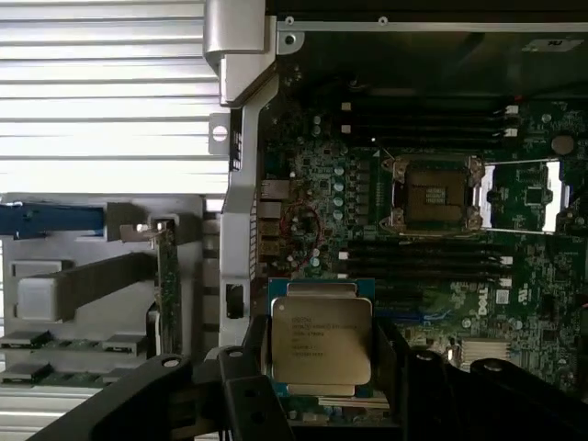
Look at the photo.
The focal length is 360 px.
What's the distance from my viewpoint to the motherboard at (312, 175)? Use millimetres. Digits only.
353
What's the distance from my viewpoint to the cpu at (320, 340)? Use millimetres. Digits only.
134
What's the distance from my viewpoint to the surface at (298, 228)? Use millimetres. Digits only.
354
